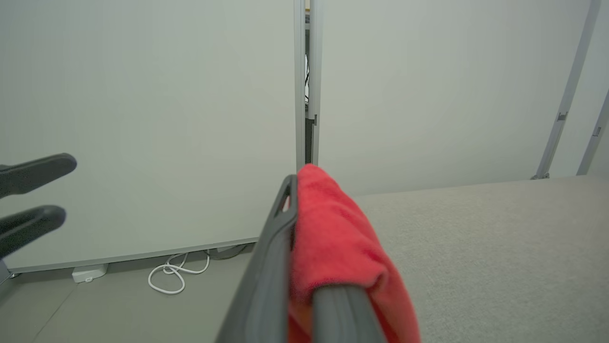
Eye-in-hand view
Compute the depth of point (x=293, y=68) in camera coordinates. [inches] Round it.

26 inches

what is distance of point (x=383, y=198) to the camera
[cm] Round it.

51 centimeters

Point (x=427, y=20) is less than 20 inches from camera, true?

no

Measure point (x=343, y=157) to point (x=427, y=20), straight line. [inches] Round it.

19 inches

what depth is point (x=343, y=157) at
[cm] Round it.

79 centimeters

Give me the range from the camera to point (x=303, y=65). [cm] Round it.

66 centimeters

